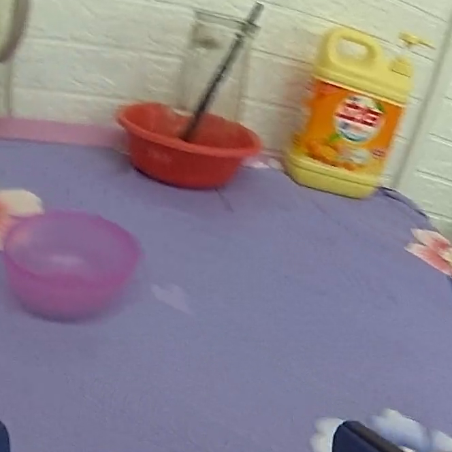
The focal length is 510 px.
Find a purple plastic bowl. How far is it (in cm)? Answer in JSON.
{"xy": [67, 263], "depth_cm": 39.8}
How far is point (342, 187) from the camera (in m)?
0.690
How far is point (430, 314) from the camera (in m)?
0.477
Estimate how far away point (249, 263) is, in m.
0.478
